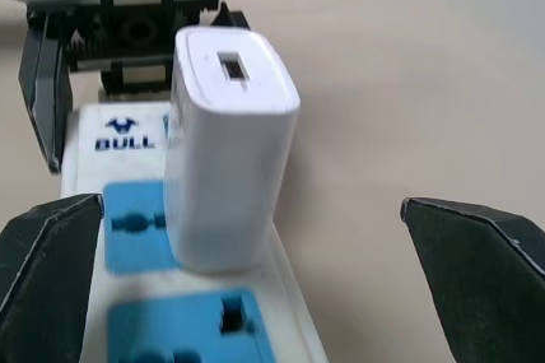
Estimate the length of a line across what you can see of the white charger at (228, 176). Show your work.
Real size ≈ 5.9 cm
Edge pixels: (220, 270), (241, 29)
Size in pixels = √((241 − 220)² + (270 − 29)²) = 242 px
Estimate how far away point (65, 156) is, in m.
0.157
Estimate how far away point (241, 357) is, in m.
0.105
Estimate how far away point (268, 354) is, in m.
0.107
